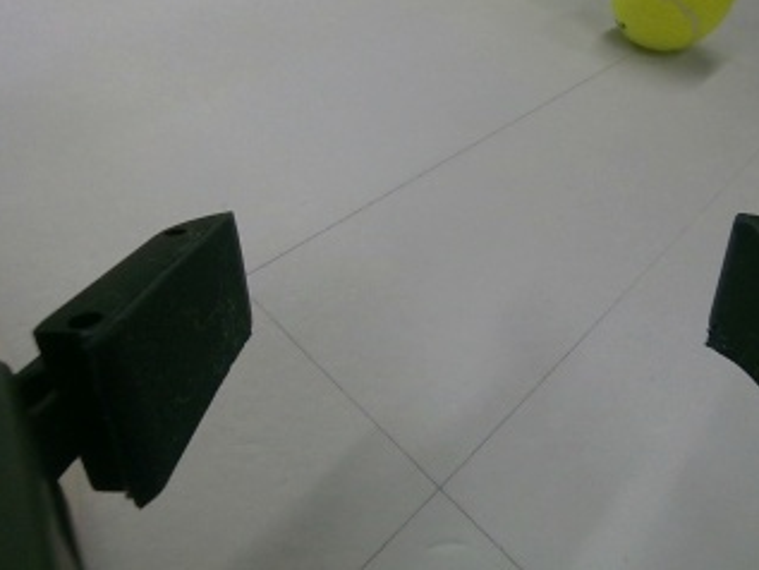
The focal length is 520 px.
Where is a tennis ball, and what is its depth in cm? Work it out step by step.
Pixel: (664, 22)
Edge pixels: (618, 22), (719, 22)
Apparent size = 719 − 618 = 101 px
Real size ≈ 5.2 cm
Depth = focal length × real size ÷ apparent size = 520 × 5.2 ÷ 101 = 26.8 cm
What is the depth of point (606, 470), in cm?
13.5
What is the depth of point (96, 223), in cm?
17.1
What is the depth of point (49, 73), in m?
0.226
